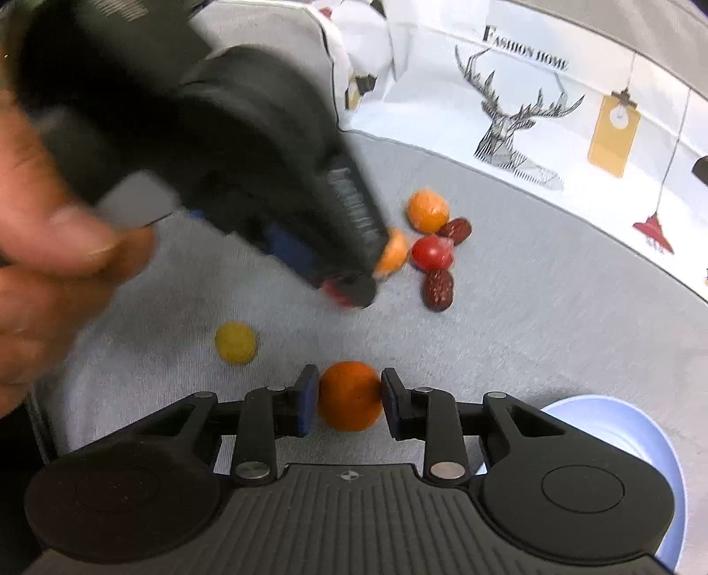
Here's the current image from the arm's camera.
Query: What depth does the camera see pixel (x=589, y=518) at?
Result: 3.6 cm.
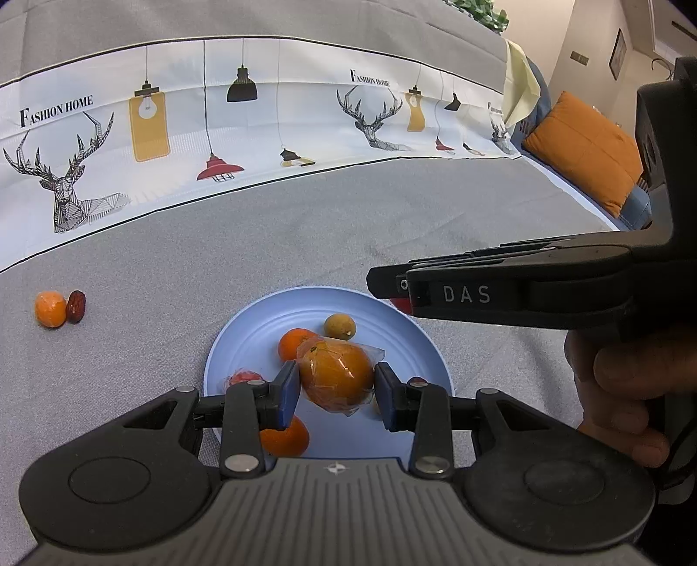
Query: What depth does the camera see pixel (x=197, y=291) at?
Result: 30.3 cm.
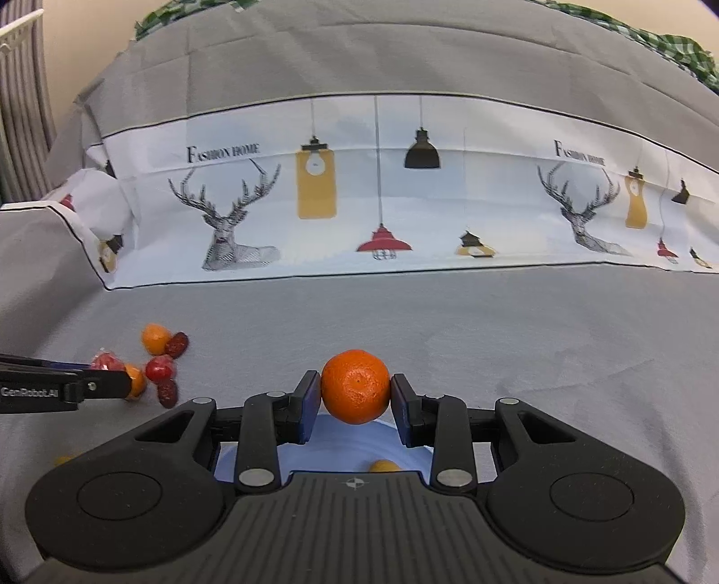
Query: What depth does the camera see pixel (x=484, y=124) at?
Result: 44.7 cm.
